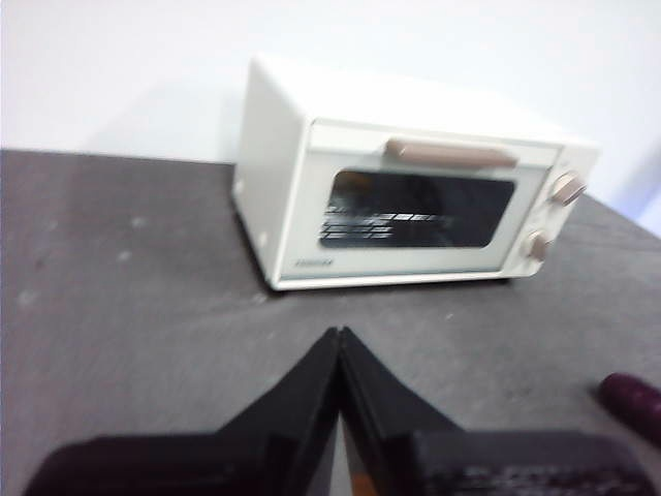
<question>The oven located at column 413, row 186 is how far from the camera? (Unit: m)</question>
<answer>0.464 m</answer>
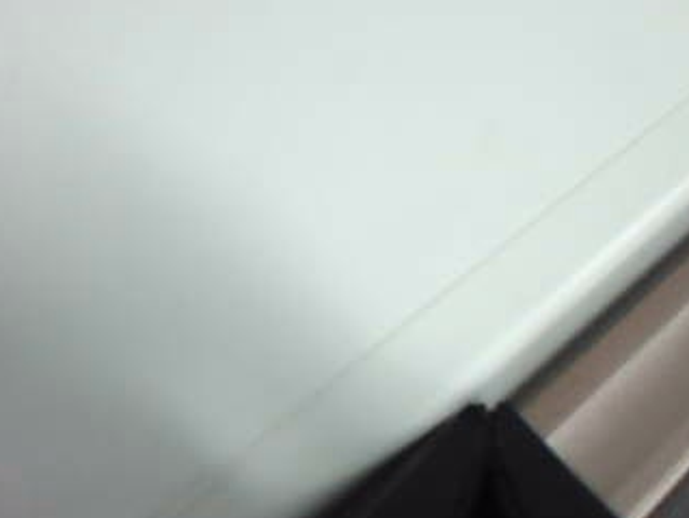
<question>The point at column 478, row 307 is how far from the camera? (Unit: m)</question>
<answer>0.134 m</answer>
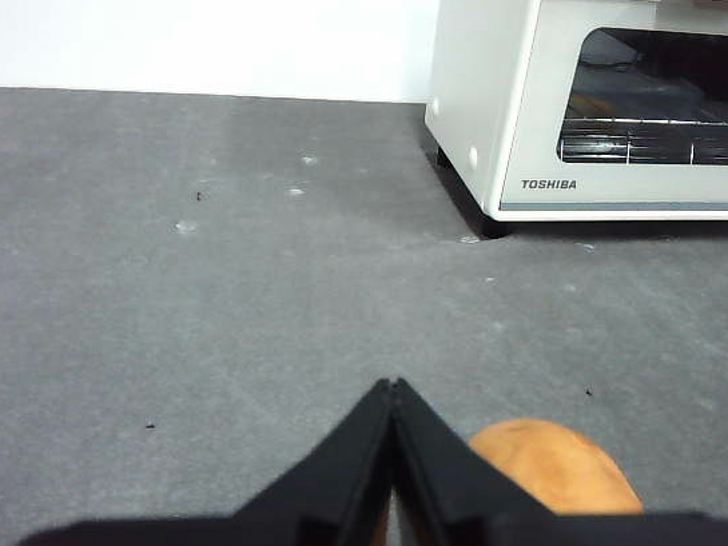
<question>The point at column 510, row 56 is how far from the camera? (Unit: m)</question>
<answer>0.382 m</answer>
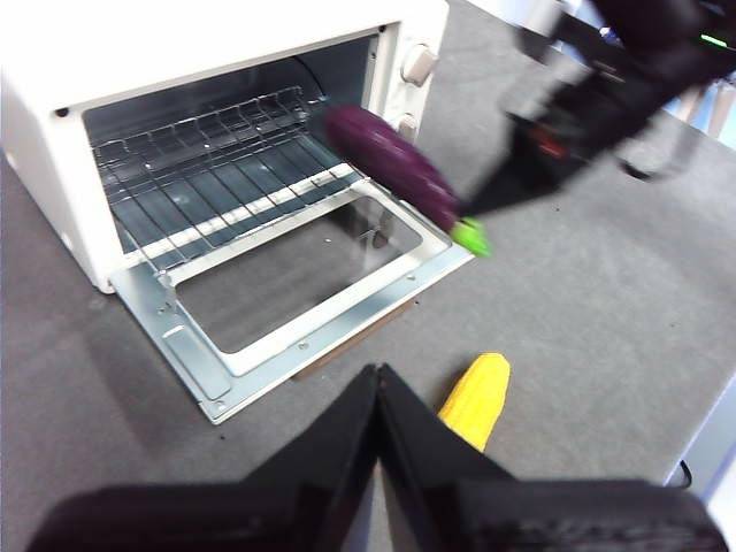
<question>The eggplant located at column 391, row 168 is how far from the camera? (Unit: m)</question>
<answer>0.367 m</answer>
